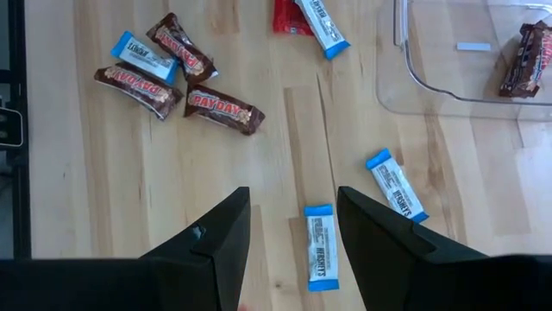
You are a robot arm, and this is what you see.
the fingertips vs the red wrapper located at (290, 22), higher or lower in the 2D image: Lower.
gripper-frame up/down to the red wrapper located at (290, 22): 8.5 cm up.
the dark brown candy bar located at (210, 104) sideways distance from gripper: 8.5 cm to the left.
